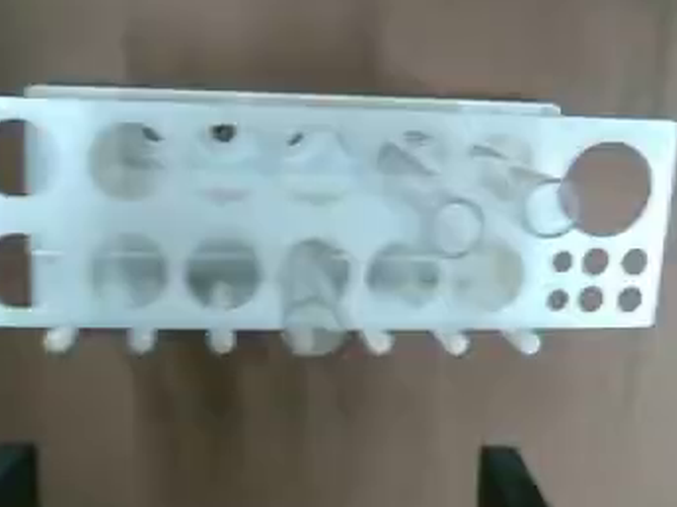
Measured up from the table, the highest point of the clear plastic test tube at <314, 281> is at 94 millimetres.
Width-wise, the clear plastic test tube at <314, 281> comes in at 19 millimetres.
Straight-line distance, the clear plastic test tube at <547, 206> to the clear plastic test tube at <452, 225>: 30 millimetres.
